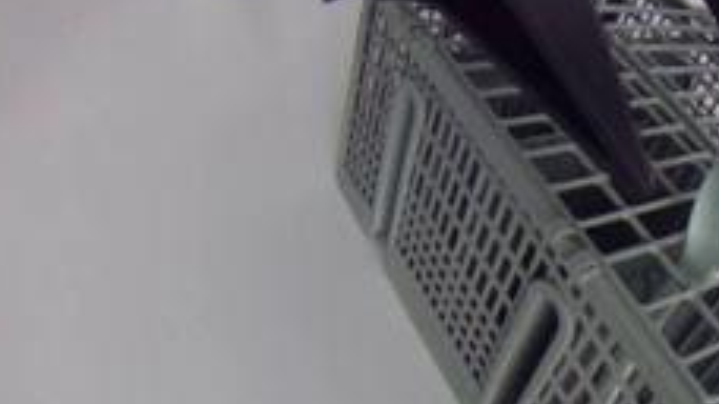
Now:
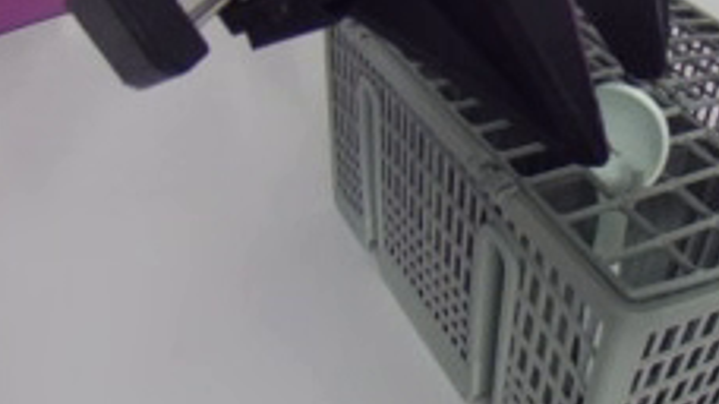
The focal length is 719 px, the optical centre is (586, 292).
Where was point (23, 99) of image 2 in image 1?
[0, 8]
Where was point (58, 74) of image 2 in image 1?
out of view
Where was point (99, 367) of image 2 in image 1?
[83, 340]
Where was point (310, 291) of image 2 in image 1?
[309, 277]
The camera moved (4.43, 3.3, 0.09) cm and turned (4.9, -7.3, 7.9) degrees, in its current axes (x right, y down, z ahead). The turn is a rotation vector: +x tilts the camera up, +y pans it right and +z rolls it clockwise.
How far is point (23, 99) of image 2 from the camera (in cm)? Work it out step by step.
Match in image 1: (0, 8)
Lens distortion: too large to triangulate
Depth by eye ≈ 37.9 cm
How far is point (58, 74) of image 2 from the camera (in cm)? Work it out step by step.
Match in image 1: out of view, so can't triangulate
Depth by eye ≈ 40.6 cm
